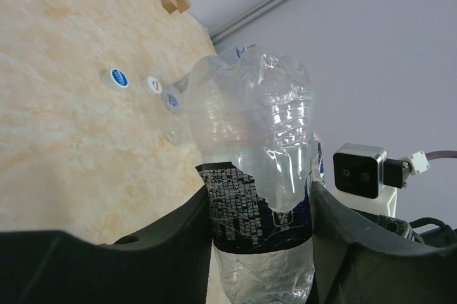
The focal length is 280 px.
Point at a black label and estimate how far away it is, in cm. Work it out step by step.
Position in the image: (252, 230)
Edge pixels: (251, 176), (262, 253)
Size in the image = √((262 − 251)² + (253 − 176)²) = 78 px
Physical size ≈ 3.2 cm
Distance = focal length × physical size ÷ size in the image = 280 × 3.2 ÷ 78 = 11.5 cm
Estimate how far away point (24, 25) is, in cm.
28.6
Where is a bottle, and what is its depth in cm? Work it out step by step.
Position in the image: (249, 102)
Edge pixels: (207, 189), (309, 169)
Size in the image = √((309 − 207)² + (189 − 169)²) = 104 px
Physical size ≈ 4.5 cm
Distance = focal length × physical size ÷ size in the image = 280 × 4.5 ÷ 104 = 12.1 cm
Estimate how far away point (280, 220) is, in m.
0.111
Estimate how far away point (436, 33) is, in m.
0.721
